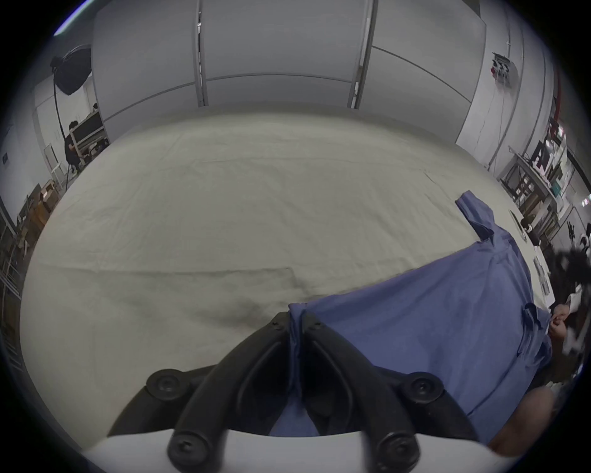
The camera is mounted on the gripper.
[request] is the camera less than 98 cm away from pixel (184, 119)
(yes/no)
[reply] Yes
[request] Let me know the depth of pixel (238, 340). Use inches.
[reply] Approx. 4.9 in
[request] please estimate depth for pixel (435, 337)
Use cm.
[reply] Approx. 12.0 cm
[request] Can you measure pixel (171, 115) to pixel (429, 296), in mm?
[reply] Approx. 980 mm
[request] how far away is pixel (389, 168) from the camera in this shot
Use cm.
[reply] Approx. 30.6 cm
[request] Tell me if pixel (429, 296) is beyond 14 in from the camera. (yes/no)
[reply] No
